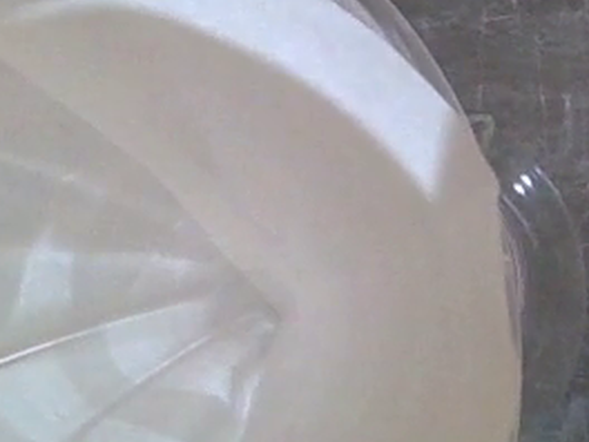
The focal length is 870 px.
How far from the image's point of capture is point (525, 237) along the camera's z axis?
25.9 cm

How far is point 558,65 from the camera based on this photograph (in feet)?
0.841

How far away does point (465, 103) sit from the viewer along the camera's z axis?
26.4 cm

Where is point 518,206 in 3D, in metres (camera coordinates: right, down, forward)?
(0.068, -0.004, 0.260)

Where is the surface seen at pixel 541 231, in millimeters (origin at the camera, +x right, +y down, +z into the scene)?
(74, 3, 257)

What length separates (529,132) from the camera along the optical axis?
25.9 centimetres

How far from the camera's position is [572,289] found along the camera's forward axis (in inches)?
9.97

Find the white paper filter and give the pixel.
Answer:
(128, 206)

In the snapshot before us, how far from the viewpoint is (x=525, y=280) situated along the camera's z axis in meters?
0.258

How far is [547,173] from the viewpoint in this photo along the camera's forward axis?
257 millimetres

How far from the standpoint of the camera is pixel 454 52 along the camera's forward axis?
0.875 feet
